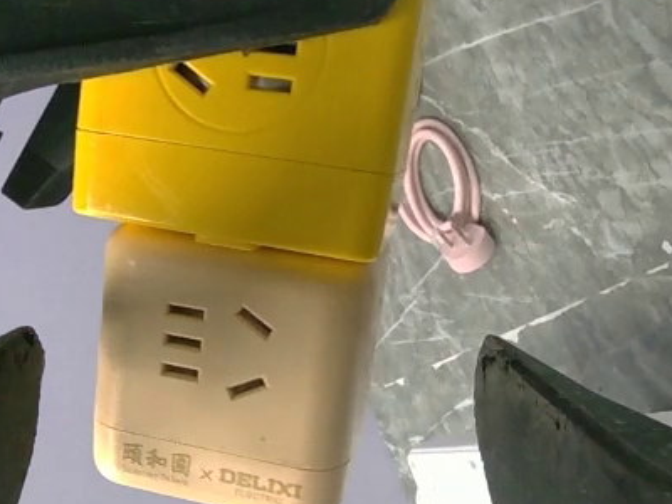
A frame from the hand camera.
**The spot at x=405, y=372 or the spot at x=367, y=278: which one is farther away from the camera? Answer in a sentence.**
The spot at x=405, y=372 sits farther back.

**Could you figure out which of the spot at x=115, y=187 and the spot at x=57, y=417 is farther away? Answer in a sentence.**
The spot at x=57, y=417 is farther.

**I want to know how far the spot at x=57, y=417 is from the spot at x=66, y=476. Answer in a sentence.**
It comes to 0.056 metres.

